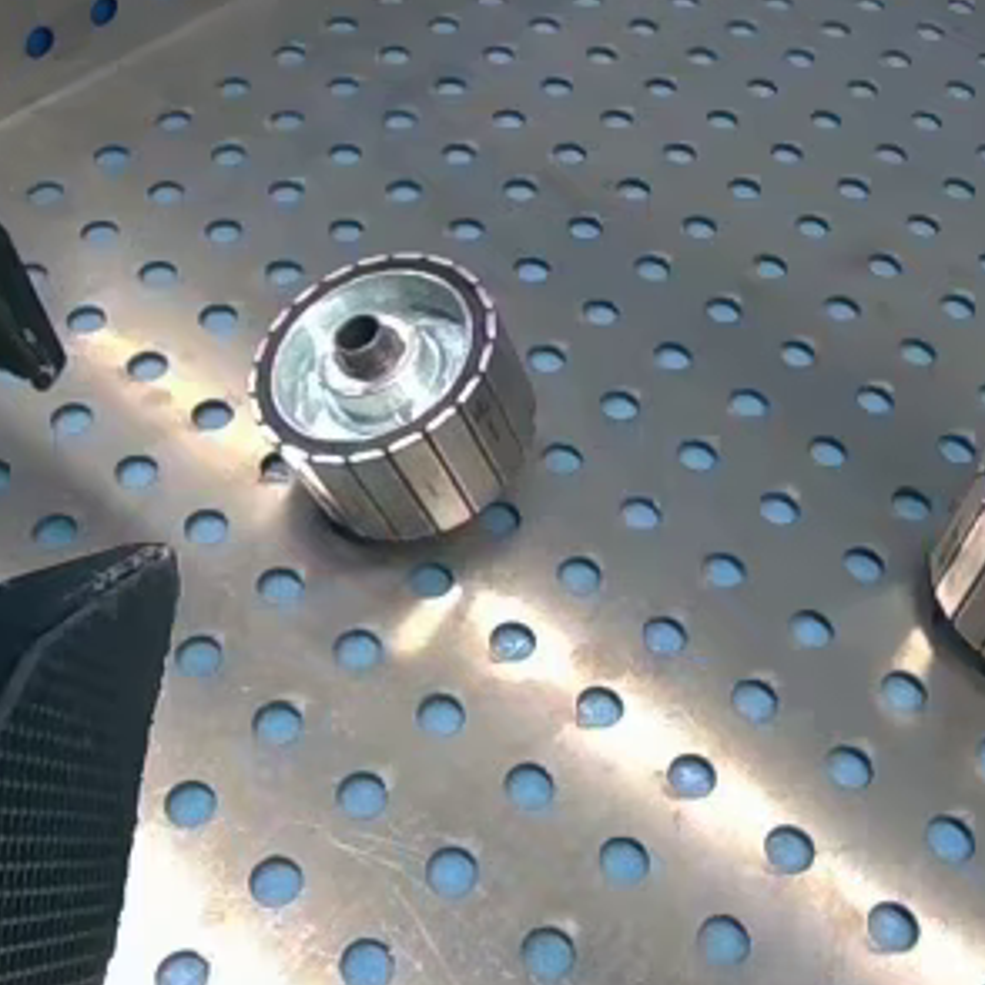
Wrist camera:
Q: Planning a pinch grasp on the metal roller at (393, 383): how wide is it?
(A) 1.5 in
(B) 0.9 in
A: A
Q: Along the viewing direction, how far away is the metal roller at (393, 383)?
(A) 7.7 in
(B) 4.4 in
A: A
